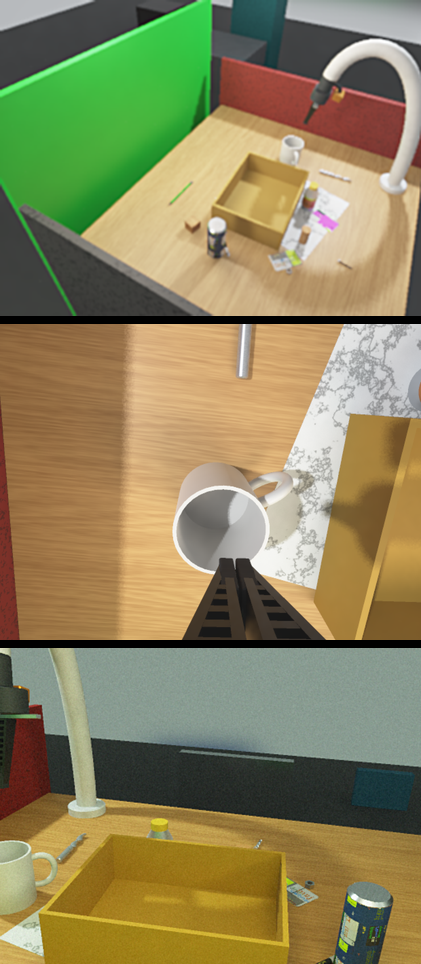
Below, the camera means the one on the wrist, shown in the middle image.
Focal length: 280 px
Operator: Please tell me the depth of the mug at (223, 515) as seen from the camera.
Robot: ~0.320 m.
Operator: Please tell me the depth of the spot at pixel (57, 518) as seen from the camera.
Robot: ~0.317 m.
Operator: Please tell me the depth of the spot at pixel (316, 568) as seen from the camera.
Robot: ~0.348 m.
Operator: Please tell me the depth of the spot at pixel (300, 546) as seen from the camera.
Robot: ~0.338 m.
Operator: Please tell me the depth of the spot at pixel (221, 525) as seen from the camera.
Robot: ~0.323 m.
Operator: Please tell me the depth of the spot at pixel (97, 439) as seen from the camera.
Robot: ~0.295 m.
